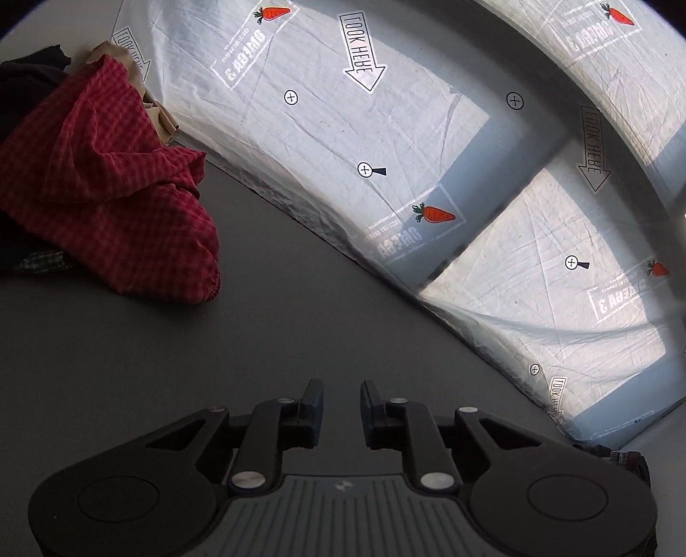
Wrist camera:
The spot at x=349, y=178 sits 0.530 m from the camera.
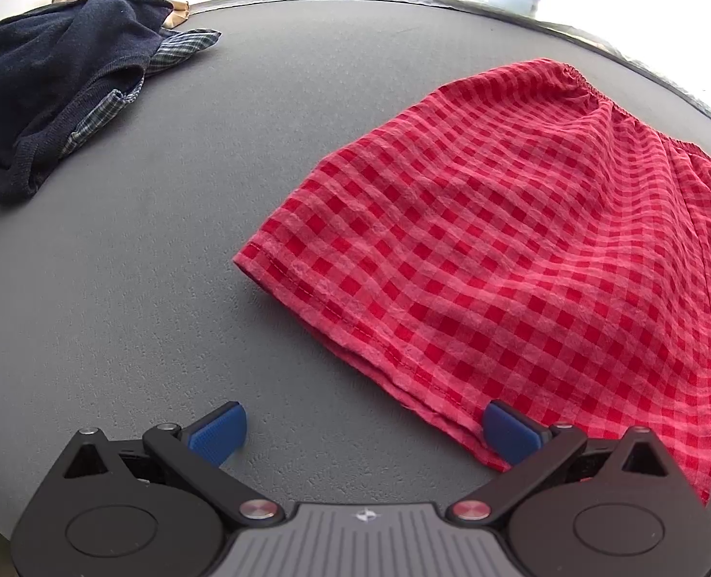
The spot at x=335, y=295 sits 0.156 m from the camera.
